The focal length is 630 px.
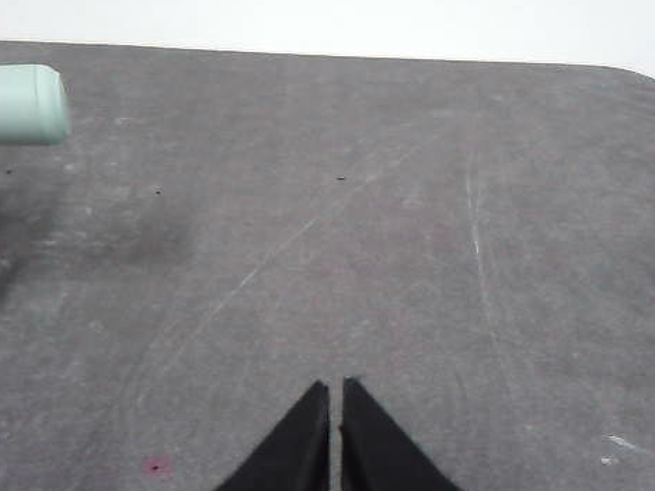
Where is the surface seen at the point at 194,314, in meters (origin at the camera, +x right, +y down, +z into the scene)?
(-0.068, 0.035, 0.321)

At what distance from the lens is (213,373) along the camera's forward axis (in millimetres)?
288

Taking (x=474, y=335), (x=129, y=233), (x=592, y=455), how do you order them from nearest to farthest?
(x=592, y=455), (x=474, y=335), (x=129, y=233)

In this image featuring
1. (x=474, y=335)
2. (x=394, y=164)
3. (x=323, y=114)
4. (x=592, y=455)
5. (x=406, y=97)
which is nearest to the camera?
(x=592, y=455)

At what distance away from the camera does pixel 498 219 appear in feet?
1.39

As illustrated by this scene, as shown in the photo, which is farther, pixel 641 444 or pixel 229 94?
pixel 229 94

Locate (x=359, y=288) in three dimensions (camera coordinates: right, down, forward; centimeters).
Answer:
(1.8, 2.4, 34.8)

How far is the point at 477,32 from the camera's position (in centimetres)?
69.5

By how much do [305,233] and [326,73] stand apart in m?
0.31

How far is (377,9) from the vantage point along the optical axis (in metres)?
0.68

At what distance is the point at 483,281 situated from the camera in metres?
0.36

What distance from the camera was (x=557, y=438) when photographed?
26.9 cm

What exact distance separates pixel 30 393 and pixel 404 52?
0.56 meters

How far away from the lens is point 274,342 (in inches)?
12.11

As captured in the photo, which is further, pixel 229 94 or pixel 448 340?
pixel 229 94

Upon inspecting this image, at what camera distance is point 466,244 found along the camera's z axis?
393mm

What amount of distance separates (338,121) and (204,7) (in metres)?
0.23

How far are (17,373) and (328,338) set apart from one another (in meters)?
0.14

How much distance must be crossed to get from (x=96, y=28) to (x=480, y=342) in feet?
1.80

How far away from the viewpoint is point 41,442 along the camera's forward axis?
0.25 m

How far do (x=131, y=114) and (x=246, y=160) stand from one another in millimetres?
125

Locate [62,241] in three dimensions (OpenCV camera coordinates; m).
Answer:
(-0.153, -0.002, 0.367)
